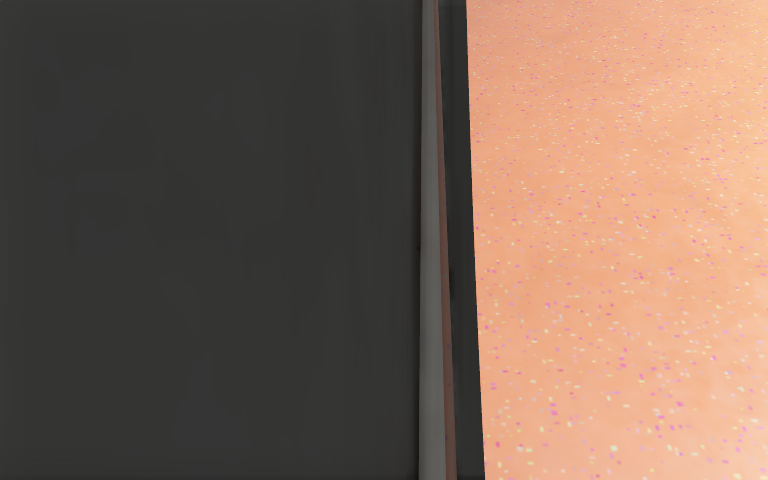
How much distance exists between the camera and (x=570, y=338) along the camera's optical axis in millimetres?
1467

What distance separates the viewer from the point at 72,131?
0.416 feet

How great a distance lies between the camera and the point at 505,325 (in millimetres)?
1513

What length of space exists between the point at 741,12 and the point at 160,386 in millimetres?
3068

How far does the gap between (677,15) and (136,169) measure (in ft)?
9.778

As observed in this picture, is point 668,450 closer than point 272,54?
No

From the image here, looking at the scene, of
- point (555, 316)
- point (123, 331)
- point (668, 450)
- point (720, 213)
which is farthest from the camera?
point (720, 213)

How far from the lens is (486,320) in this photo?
5.020ft

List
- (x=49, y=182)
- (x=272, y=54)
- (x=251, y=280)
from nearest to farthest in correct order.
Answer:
(x=49, y=182)
(x=251, y=280)
(x=272, y=54)

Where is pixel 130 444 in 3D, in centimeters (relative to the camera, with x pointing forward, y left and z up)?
(14.5, 5.4, -4.4)

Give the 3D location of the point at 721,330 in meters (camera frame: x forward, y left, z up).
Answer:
(1.447, -0.724, -0.194)

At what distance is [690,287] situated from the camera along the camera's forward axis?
5.093ft

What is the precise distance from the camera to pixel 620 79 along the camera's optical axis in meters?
2.346

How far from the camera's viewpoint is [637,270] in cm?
161.1

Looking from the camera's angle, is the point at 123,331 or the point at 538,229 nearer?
the point at 123,331

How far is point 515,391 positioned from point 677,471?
324 millimetres

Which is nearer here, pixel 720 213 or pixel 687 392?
pixel 687 392

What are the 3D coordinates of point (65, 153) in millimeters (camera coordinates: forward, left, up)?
(124, 59, 16)

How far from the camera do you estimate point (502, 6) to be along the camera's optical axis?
9.684ft

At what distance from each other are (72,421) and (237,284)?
0.101 meters

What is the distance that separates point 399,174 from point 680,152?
4.155ft

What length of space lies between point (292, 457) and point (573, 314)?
1.320 meters

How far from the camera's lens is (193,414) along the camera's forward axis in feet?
0.591
